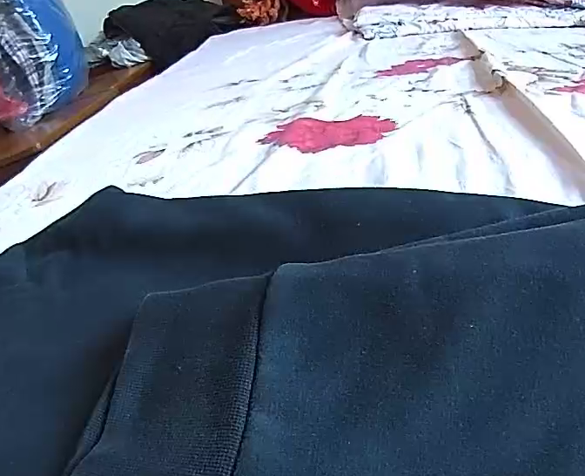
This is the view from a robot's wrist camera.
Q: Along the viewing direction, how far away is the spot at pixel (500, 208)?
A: 0.211 meters
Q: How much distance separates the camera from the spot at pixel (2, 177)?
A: 0.955 meters
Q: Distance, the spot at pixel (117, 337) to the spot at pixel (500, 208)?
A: 0.163 meters
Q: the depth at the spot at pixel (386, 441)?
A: 0.118 meters
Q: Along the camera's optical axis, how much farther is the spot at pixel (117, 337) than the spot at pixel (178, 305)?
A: 0.036 meters
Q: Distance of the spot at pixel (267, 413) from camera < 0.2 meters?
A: yes
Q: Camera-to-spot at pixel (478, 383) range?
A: 0.124 meters
